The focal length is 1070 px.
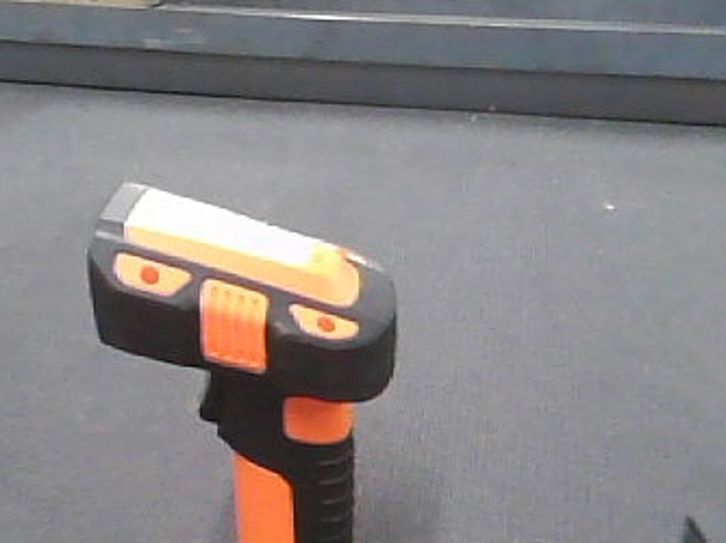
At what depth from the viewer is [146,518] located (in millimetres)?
493

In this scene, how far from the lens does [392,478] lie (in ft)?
1.714

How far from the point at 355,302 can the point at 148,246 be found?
6.9cm

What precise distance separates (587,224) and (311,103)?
32.1cm

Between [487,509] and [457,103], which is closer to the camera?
[487,509]

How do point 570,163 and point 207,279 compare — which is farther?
point 570,163

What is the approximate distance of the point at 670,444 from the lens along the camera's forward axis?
1.804 ft

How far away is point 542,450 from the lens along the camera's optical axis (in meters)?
0.545

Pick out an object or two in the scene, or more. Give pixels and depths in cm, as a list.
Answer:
- counter [655,333]: 64.4 cm

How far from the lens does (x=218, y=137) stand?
91.2 cm

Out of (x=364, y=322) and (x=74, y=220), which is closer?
(x=364, y=322)

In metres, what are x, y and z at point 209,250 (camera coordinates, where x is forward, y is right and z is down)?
(0.343, -0.049, -0.007)

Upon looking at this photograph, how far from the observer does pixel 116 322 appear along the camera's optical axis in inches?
13.18

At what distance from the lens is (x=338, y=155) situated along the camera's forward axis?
2.890ft

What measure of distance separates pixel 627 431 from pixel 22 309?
0.365 m

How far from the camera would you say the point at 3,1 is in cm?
98.7

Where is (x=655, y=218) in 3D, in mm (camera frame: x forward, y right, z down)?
(783, 208, -37)

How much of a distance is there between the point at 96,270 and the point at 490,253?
1.436 ft
